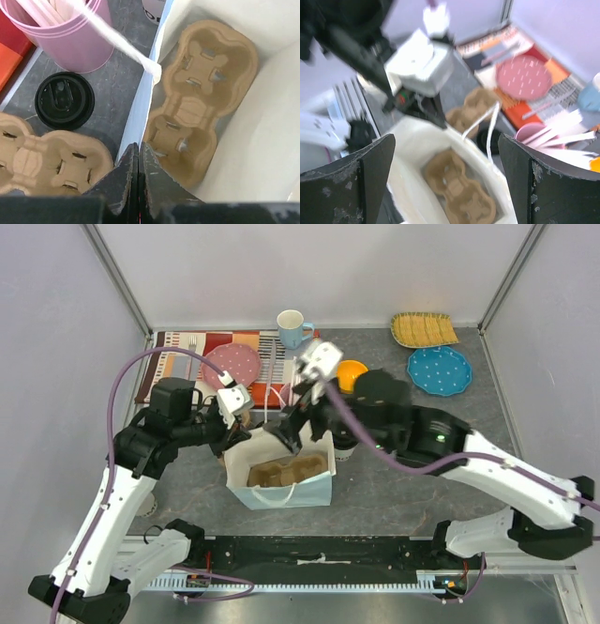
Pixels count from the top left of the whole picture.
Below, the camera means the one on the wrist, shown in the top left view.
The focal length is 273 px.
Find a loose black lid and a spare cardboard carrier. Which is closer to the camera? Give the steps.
Loose black lid: pixel (64, 99), depth ≈ 39.6 cm
Spare cardboard carrier: pixel (27, 155), depth ≈ 34.5 cm
Depths: 34.5 < 39.6
Answer: spare cardboard carrier
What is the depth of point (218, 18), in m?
0.30
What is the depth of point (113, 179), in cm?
9.4
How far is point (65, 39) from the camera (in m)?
0.29
